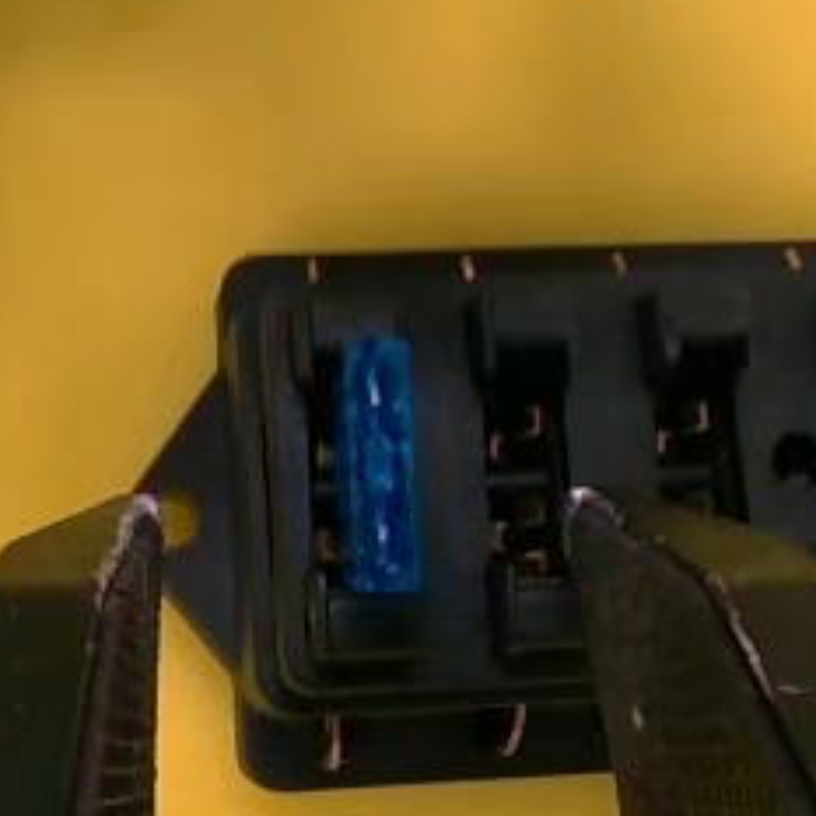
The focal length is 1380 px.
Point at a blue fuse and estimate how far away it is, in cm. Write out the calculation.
Pixel: (372, 362)
Edges: (370, 337), (384, 592)
Size in the image = √((384 - 370)² + (592 - 337)²) = 255 px
Actual size ≈ 2.2 cm
Depth = focal length · actual size / size in the image = 1380 · 2.2 / 255 = 11.9 cm
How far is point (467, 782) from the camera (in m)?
0.128
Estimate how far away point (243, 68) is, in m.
0.147
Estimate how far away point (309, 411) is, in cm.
12.3
